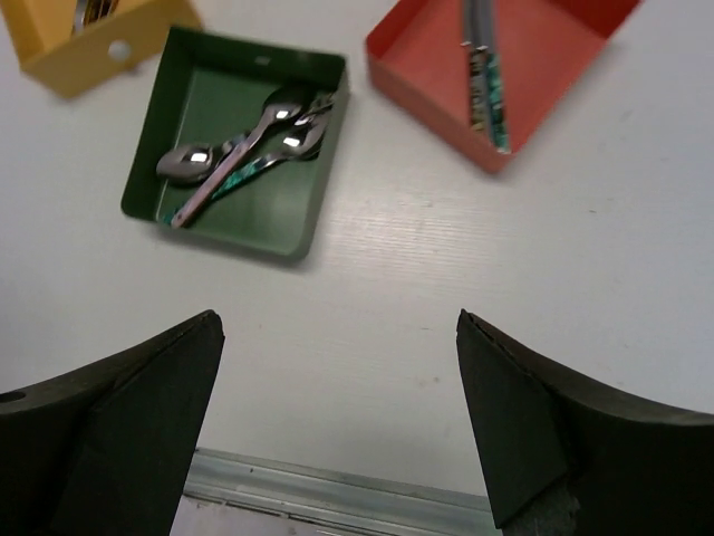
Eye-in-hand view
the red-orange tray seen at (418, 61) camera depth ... 47.1 cm
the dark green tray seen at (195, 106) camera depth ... 48.6 cm
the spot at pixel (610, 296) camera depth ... 43.7 cm
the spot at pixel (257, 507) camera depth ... 44.7 cm
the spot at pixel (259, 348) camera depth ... 45.8 cm
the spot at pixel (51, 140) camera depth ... 49.5 cm
